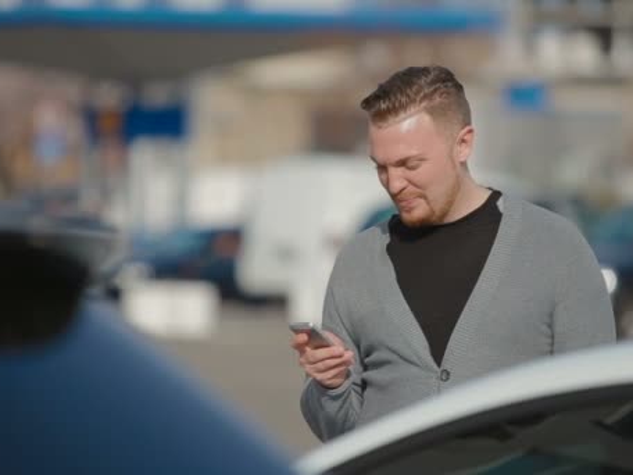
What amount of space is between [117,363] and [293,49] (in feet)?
104

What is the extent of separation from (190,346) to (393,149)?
1666cm

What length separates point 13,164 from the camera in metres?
64.6

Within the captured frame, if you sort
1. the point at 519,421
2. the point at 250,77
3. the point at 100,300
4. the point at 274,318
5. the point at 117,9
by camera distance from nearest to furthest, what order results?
the point at 100,300, the point at 519,421, the point at 274,318, the point at 117,9, the point at 250,77

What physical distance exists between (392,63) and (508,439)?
59539 mm

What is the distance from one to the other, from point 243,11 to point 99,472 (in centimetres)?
3001

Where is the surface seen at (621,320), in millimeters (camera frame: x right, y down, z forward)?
(3008, 815, 18490)

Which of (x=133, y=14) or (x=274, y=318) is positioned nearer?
(x=274, y=318)

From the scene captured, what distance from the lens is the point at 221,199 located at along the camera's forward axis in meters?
56.4

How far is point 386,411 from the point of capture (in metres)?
4.01

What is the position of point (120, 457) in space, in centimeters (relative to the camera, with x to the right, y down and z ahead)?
(-21, 24, 204)

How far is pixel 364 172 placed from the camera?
25339mm

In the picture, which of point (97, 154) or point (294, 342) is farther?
point (97, 154)

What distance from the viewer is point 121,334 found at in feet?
7.40

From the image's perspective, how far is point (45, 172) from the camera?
7228 cm

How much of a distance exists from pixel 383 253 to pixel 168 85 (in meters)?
31.7

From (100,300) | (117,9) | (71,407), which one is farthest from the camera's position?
(117,9)

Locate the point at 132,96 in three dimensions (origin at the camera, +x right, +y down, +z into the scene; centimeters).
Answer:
(-345, -264, 3519)

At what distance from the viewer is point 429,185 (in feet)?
13.1

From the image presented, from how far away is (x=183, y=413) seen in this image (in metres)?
2.20

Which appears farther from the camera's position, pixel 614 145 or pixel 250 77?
pixel 250 77

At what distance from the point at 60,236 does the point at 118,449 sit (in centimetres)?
27

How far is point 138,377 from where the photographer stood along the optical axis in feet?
7.21
